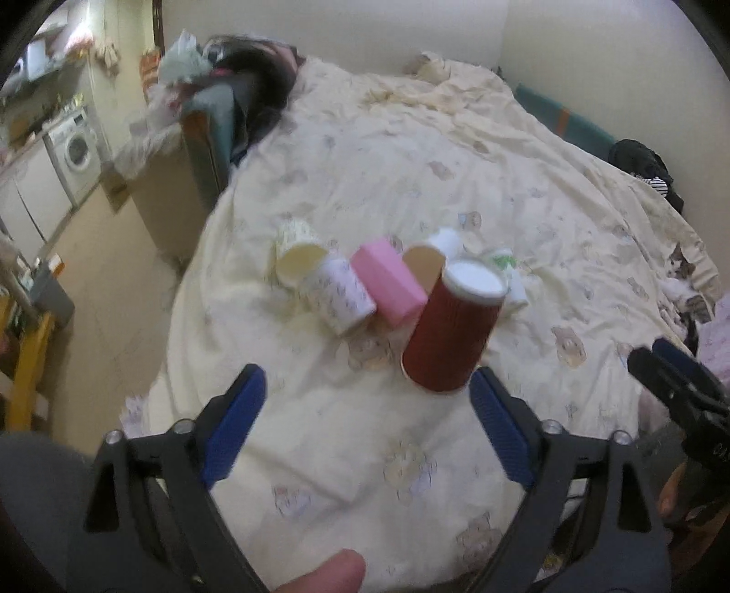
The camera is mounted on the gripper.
Weighing the cream cartoon bedspread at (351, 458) against the pink block at (399, 297) for camera distance, the nearer is the cream cartoon bedspread.
Looking at the yellow-lined cup at (300, 250) and the dark red ribbed paper cup at (445, 349), the one further back is the yellow-lined cup.
From where the picture was taken, the patterned cup at (333, 289) is about 11.4 inches away.
The patterned cup at (333, 289) is roughly 2.9 inches across.
